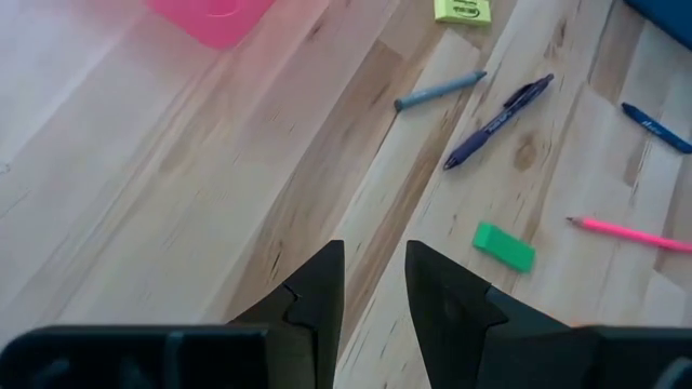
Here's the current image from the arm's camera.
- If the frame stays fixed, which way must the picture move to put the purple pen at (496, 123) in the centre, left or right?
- left
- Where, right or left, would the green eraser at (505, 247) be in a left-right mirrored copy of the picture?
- left
